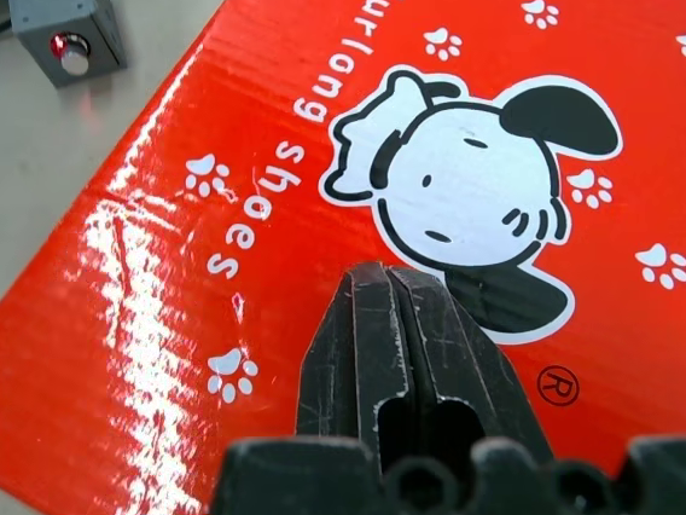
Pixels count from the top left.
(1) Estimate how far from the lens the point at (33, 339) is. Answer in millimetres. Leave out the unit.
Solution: 106
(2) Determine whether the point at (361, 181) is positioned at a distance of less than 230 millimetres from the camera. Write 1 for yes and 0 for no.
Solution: 1
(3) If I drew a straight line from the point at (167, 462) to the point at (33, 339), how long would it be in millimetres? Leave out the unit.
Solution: 41
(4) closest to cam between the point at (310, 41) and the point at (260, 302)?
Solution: point at (260, 302)
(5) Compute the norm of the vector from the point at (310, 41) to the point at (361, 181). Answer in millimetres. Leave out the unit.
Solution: 47
